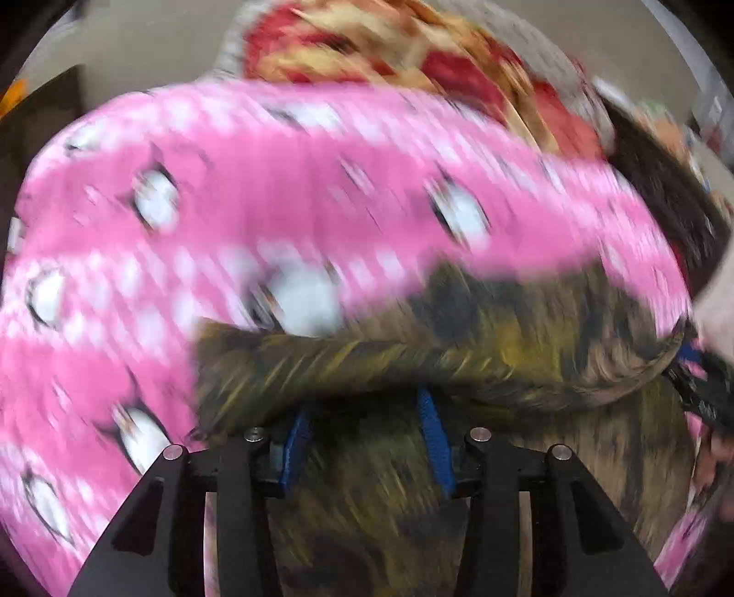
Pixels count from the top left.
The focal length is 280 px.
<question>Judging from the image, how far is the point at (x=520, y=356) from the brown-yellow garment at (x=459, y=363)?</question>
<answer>6 cm</answer>
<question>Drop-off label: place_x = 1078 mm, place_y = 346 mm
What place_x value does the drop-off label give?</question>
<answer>1078 mm</answer>
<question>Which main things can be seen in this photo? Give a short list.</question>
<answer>Patterned pink fabric, camouflage cloth, black gripper fingers, red-and-gold fabric</answer>
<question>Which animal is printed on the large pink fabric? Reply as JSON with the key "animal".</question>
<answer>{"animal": "penguin"}</answer>
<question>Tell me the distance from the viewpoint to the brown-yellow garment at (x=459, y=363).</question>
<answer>11 cm</answer>
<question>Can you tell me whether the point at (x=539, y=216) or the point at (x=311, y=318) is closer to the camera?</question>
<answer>the point at (x=311, y=318)</answer>
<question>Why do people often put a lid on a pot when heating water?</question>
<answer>A lid traps heat and steam, so the water boils sooner.</answer>
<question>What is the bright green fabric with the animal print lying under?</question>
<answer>The fabric with the animal print is pink, not green, and a camouflage-patterned cloth lies on it.</answer>
